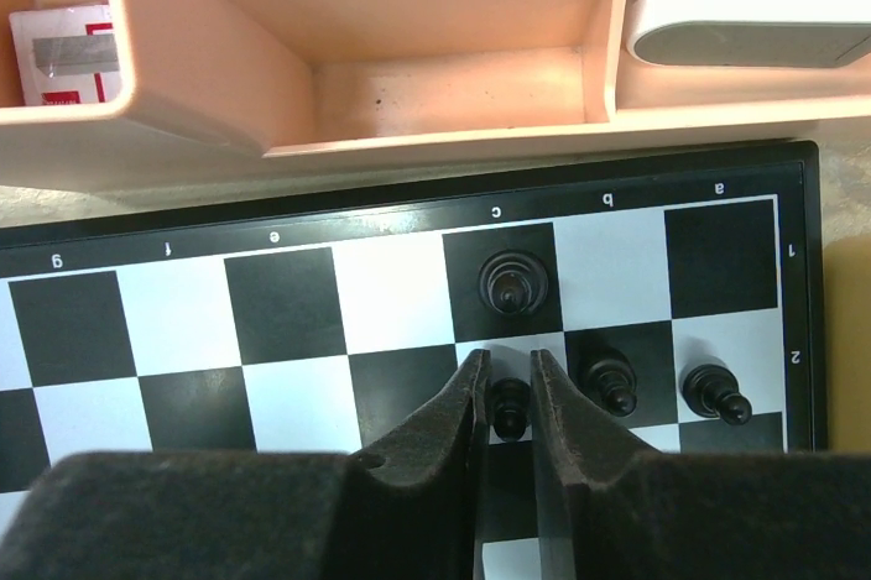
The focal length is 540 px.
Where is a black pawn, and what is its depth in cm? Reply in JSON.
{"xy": [511, 407], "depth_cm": 15.1}
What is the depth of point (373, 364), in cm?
15.6
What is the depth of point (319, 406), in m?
0.158
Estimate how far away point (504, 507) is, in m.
0.163
